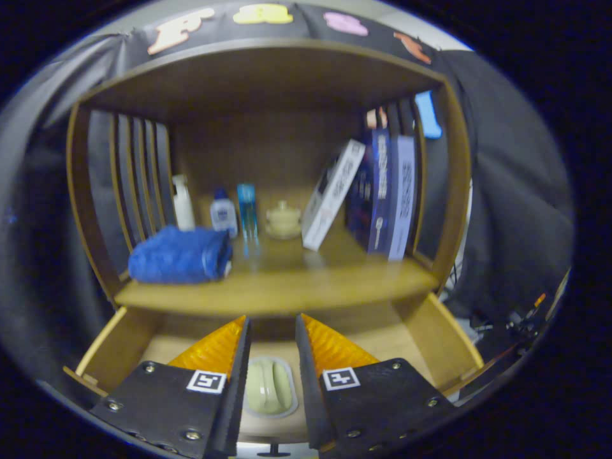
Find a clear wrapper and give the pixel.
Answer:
[270, 387]

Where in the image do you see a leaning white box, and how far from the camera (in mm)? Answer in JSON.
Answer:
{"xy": [332, 194], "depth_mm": 390}

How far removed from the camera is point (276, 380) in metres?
0.21

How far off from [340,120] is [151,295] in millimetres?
622

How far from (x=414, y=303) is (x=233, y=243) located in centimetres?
39.9

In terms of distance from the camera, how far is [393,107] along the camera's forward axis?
1.127 feet

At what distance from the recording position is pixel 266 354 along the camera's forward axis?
0.27 metres

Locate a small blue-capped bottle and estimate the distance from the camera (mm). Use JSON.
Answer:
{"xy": [223, 213], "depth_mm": 458}

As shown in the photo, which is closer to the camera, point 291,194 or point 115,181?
point 115,181

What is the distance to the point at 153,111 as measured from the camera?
275mm

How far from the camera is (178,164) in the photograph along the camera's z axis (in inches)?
17.89

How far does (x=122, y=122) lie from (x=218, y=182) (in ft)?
1.03

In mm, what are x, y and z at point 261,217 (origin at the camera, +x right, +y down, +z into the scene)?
(-119, -39, 548)

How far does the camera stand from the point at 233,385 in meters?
0.06

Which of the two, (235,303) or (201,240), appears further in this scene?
(201,240)

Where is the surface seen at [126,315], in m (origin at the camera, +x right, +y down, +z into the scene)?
(-0.274, 0.155, 0.206)

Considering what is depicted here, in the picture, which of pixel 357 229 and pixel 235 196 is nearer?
pixel 357 229

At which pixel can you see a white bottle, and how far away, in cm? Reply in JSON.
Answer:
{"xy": [183, 204], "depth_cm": 41.9}

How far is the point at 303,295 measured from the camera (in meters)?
0.27

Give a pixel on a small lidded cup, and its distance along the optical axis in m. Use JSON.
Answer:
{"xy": [283, 220], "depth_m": 0.459}

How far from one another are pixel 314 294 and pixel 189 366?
0.725 feet

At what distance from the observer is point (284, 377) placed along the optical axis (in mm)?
222

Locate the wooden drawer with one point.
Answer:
(438, 341)
